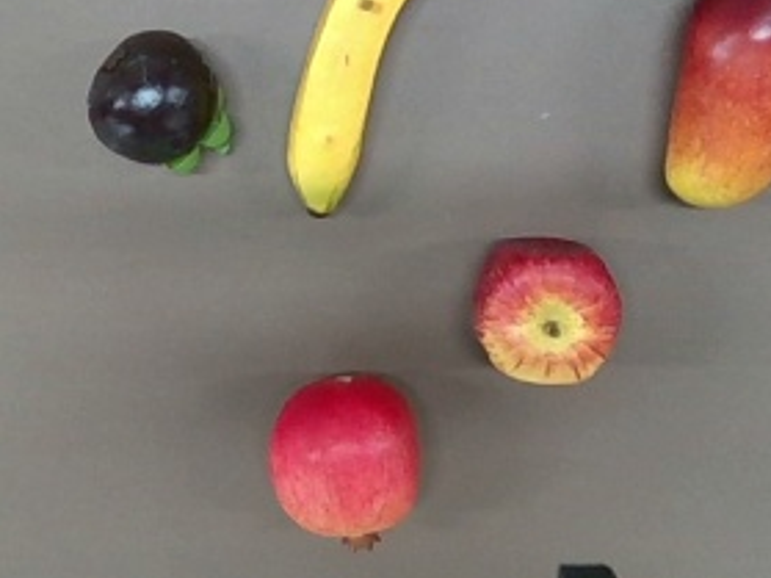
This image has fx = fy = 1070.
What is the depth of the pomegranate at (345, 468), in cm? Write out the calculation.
Actual size ≈ 7.7 cm
Opposite edges: (345, 377), (345, 540)
Size in the image = 540 − 377 = 163 px
Depth = focal length × actual size / size in the image = 1070 × 7.7 / 163 = 50.5 cm
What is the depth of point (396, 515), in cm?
51.4
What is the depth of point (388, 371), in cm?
55.6
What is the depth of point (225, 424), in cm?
57.1
